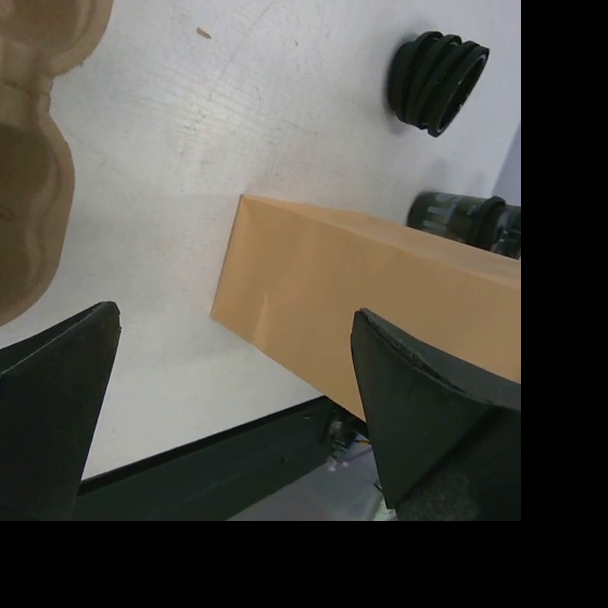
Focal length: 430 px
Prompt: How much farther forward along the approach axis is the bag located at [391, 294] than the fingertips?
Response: 2.7 in

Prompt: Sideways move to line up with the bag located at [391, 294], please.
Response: right 3.5 in

